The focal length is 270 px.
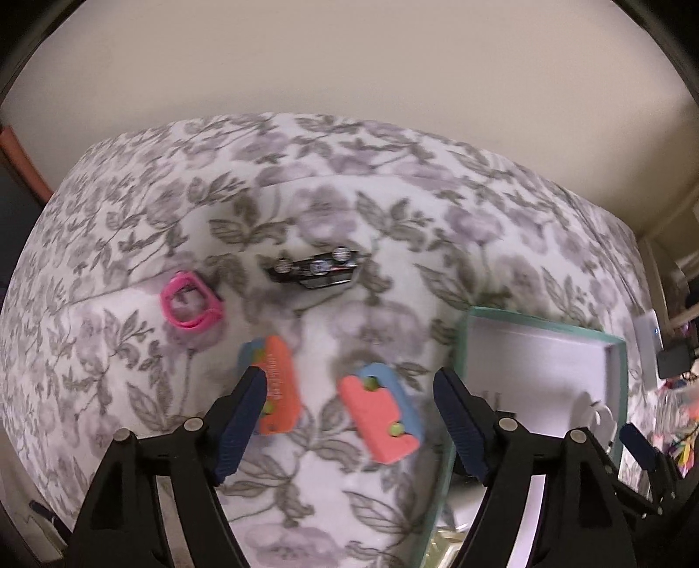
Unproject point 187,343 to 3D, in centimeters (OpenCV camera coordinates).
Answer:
(-14.0, 3.8, 20.2)

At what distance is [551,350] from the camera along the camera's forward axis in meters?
0.203

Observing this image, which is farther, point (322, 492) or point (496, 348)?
point (496, 348)

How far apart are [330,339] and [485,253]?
0.173 meters

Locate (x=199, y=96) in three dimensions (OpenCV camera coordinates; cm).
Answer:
(-25.4, -34.9, 30.6)

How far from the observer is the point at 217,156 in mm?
288

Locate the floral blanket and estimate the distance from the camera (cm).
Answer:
[306,210], 24.2 cm

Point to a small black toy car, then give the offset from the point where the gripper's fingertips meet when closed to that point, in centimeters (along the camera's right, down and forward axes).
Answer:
[317, 271], offset (-2.3, -5.6, 6.8)

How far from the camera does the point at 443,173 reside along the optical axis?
10.99 inches

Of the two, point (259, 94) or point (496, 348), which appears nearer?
point (496, 348)

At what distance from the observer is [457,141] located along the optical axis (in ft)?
1.011

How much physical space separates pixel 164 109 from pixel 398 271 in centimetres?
52.7

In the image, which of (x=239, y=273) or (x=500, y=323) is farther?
(x=239, y=273)

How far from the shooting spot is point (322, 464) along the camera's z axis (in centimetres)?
17.2

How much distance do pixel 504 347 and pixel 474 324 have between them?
0.037 metres

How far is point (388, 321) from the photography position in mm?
214

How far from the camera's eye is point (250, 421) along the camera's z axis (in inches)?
3.72

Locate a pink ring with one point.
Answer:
(190, 306)

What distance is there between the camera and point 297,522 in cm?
15.2

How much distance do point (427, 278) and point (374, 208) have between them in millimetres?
86
